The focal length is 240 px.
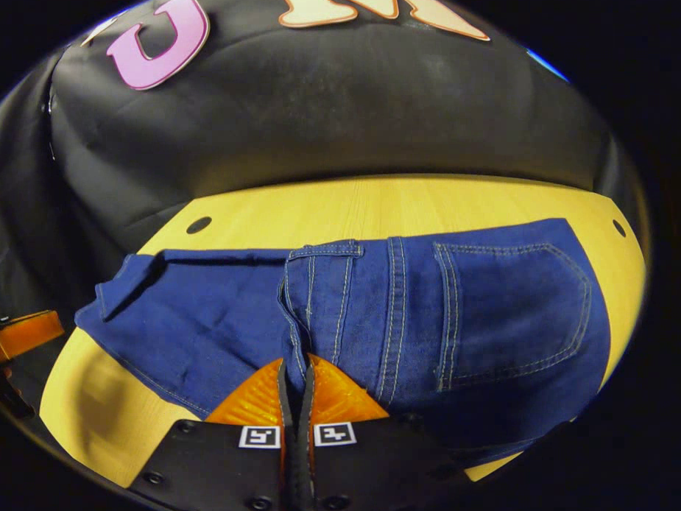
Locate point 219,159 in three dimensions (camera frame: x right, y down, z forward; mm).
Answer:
(-226, -218, 383)

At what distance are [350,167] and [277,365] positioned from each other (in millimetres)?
370

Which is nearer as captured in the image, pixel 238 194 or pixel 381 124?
pixel 381 124

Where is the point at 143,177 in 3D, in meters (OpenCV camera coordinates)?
(-0.467, -0.226, 0.398)

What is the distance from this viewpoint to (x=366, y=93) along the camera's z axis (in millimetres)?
279

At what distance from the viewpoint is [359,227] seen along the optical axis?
0.320 meters

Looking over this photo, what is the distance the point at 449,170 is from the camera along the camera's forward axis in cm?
37.2

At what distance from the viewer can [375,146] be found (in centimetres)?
35.4

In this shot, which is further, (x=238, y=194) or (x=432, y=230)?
(x=238, y=194)

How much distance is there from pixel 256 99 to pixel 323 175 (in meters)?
0.200

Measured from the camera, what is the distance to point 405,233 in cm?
30.1

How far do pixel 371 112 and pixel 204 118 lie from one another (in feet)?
0.961

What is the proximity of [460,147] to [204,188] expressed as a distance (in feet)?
1.716

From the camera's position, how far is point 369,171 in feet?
1.297

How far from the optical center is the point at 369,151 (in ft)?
1.187

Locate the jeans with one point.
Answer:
(486, 313)

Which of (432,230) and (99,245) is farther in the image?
(99,245)

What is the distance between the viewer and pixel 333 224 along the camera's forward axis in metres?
0.332
